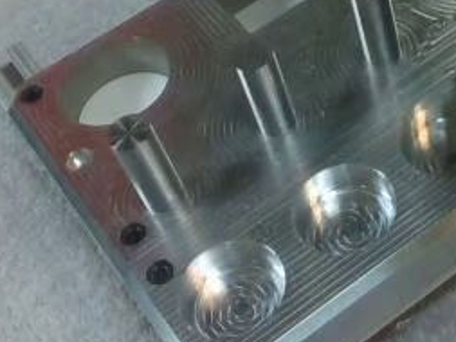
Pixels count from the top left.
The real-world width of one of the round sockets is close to 4.0 cm.
